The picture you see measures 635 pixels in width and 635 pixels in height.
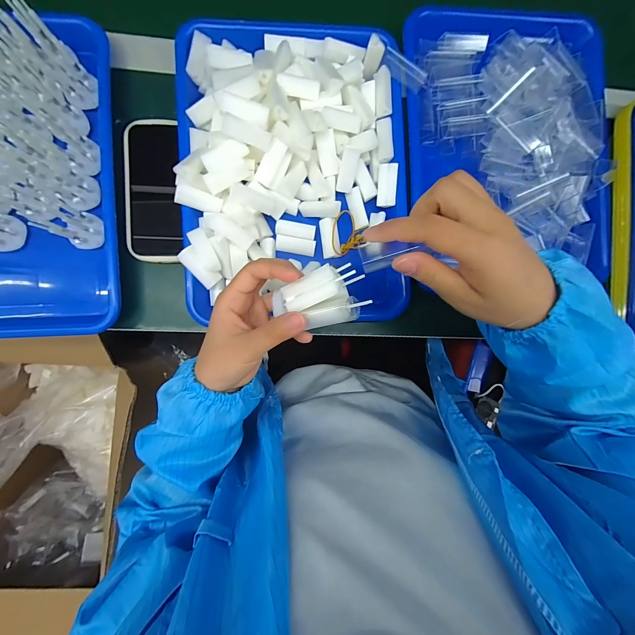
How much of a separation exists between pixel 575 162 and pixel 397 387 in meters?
0.361

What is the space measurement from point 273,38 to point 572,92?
0.349 m

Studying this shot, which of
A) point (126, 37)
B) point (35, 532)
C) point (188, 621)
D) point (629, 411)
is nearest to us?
point (188, 621)

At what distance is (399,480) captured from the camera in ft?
0.774

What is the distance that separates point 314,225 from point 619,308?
1.247 feet

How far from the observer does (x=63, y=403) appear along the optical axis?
0.645 m

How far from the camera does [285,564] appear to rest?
0.609 ft

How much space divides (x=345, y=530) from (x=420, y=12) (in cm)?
51.7

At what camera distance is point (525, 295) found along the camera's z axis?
0.651 feet

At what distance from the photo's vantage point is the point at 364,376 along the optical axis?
18.77 inches

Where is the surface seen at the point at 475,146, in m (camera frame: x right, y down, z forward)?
(0.192, -0.208, 0.355)

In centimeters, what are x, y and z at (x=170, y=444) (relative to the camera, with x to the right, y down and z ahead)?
(-13.3, 11.5, 26.4)

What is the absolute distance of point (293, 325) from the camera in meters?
0.225

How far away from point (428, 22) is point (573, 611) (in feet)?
1.720

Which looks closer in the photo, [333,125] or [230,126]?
[230,126]

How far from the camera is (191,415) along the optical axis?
245 millimetres

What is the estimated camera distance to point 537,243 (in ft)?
1.156

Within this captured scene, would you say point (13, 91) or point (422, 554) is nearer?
point (422, 554)

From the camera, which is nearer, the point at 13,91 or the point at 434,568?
the point at 434,568

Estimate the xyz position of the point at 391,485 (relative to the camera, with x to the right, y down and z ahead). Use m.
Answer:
(0.059, 0.134, 0.233)

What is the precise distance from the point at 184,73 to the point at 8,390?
2.585ft

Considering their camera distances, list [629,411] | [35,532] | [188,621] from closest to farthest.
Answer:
[188,621], [629,411], [35,532]

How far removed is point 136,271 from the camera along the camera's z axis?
330 millimetres
